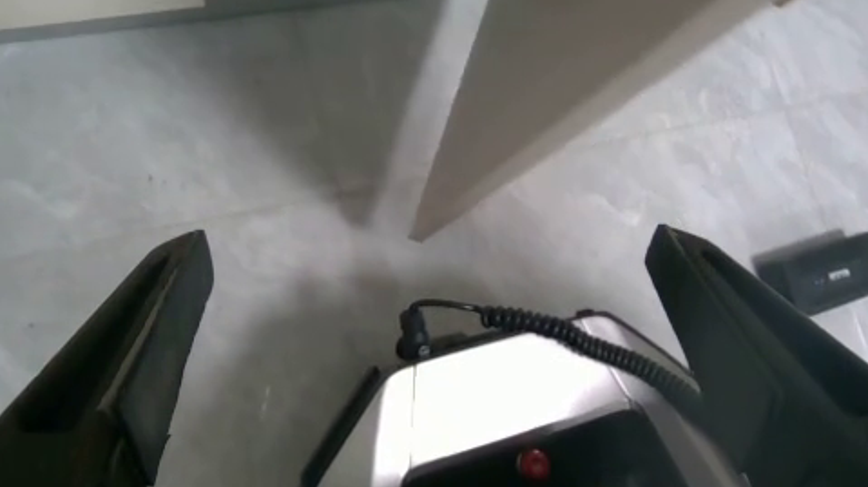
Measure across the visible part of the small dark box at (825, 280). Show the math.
Real size ~ 9.7 cm
Opposite edges: (815, 247), (834, 307)
Size in pixels = sqrt((834 - 815)**2 + (307 - 247)**2) = 63 px
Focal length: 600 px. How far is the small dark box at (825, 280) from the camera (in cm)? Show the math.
Distance = focal length * real size / size in pixels = 600 * 9.7 / 63 = 92.4 cm
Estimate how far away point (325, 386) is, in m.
0.764
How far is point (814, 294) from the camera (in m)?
0.899
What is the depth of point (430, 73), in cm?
85.5
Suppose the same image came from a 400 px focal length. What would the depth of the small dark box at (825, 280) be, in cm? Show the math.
Distance = focal length * real size / size in pixels = 400 * 9.7 / 63 = 61.6 cm
